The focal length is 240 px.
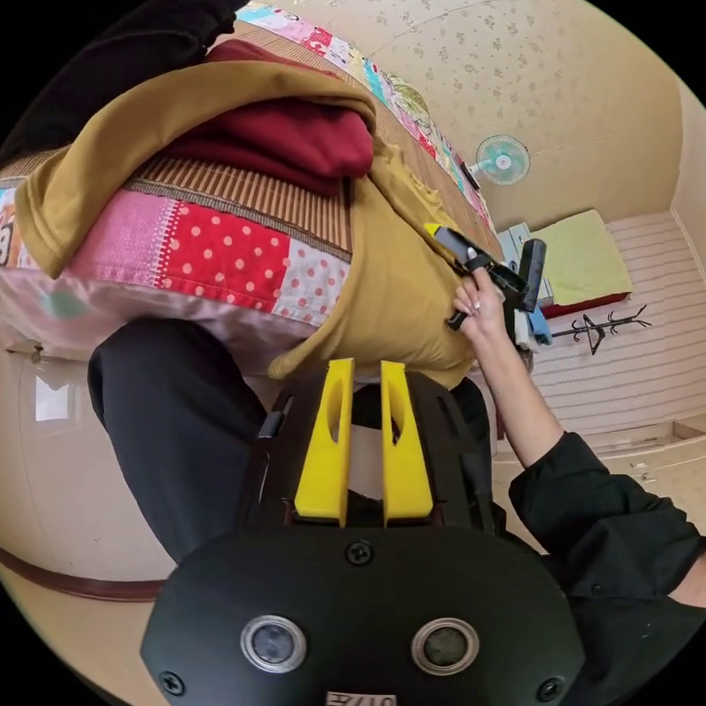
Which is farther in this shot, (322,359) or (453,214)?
(453,214)

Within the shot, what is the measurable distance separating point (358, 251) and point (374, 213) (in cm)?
8.6

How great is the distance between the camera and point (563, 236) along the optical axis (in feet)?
5.433

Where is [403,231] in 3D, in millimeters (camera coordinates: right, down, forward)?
(78, -194, 349)

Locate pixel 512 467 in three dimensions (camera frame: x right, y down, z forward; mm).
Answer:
(1151, 823, 1363)

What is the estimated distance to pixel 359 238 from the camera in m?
0.273

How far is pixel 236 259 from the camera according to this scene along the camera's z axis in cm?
18.5

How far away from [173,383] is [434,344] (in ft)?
1.273

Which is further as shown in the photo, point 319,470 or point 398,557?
point 319,470

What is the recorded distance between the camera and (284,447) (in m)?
0.078

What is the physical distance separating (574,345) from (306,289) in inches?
109.03

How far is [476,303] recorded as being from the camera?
334 mm

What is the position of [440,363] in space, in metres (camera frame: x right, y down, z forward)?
(0.178, 0.020, 0.470)

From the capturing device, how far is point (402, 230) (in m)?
0.346

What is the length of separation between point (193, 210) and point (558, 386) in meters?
2.900

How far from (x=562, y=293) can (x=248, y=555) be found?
267.9 cm

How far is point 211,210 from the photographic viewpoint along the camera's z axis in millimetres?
166

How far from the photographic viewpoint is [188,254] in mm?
159

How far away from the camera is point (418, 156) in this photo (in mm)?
644

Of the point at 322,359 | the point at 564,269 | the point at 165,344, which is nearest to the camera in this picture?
the point at 165,344

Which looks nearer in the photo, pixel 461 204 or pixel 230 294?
pixel 230 294

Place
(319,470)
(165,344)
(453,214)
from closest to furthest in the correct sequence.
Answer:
(319,470), (165,344), (453,214)

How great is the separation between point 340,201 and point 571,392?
2772 millimetres
